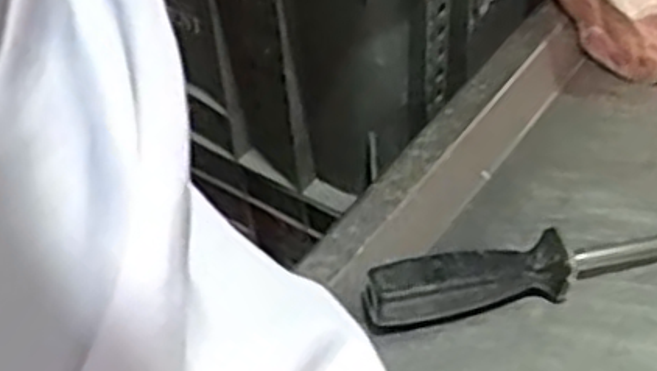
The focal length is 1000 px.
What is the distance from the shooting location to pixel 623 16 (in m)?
0.72

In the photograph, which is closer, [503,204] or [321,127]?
[503,204]

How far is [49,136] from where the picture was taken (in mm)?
219

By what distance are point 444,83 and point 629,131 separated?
14.5 centimetres

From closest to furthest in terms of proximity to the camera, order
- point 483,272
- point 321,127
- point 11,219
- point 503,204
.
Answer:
point 11,219 < point 483,272 < point 503,204 < point 321,127

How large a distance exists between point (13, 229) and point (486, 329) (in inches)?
16.26

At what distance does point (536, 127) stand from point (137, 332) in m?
0.53

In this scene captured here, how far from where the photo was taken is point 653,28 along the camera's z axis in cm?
72.9

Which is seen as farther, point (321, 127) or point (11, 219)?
point (321, 127)

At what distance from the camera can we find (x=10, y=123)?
0.21 m

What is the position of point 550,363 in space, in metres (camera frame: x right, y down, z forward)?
(0.127, 0.102, 0.561)

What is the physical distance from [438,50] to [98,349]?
1.818ft

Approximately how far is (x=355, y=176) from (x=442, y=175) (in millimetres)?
105

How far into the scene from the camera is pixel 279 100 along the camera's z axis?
2.378 ft

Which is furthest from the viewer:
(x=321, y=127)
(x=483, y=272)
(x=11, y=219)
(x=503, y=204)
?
(x=321, y=127)

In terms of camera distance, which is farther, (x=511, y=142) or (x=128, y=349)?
(x=511, y=142)

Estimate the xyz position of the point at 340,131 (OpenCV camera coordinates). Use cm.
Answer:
(0.9, -3.8, 71.8)

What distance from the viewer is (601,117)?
0.72 m

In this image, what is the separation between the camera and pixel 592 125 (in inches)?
28.30

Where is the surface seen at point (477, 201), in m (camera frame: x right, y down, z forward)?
(0.097, 0.011, 0.645)

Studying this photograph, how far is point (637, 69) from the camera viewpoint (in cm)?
73.9

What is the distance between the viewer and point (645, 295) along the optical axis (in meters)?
0.60

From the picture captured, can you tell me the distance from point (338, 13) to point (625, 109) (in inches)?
9.38
